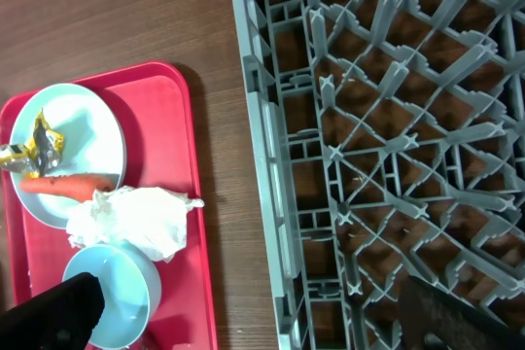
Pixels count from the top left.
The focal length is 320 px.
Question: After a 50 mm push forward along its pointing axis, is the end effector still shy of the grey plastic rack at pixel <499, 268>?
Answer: Yes.

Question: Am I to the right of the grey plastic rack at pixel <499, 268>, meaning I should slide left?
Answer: No.

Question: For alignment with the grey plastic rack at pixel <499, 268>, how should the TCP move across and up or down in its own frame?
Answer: 188 mm right; 90 mm down.

